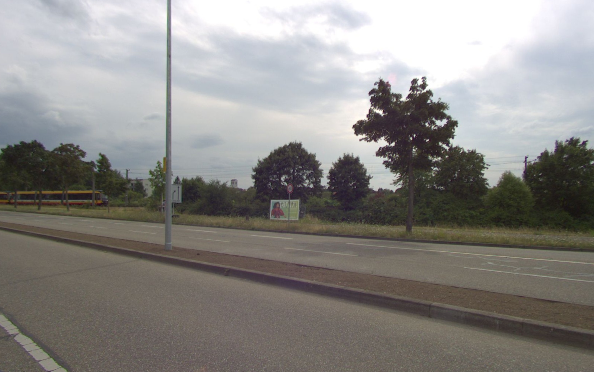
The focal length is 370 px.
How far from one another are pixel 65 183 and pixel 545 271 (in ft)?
179

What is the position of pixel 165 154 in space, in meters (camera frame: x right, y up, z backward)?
(-3.61, 0.83, -10.15)

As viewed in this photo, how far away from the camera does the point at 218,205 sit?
54.6 metres

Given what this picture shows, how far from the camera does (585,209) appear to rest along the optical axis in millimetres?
48451

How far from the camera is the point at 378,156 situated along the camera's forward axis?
2150 cm

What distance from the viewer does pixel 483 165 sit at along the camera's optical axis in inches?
2081

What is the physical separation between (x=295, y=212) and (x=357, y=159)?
2649 centimetres

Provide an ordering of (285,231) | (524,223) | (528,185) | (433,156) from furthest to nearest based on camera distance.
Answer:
(528,185) → (524,223) → (285,231) → (433,156)

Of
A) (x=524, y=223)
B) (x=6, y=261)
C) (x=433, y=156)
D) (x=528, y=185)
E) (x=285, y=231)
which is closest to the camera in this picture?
(x=6, y=261)

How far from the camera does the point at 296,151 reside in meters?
56.4

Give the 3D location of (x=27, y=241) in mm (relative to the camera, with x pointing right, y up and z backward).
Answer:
(-11461, -2298, -15515)

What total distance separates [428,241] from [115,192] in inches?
1401

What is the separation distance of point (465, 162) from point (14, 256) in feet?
166

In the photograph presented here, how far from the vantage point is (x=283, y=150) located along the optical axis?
55808mm

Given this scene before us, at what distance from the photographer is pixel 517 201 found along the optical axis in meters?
45.6

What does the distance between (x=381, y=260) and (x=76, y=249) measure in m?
10.1

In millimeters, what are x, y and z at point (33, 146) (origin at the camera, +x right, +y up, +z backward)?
(-40584, 5818, -56587)

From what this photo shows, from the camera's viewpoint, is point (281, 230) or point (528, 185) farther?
point (528, 185)

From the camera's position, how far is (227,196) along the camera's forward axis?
55060mm

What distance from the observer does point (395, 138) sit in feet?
67.4

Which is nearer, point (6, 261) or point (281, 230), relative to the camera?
point (6, 261)

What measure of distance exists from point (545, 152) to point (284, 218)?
123 feet
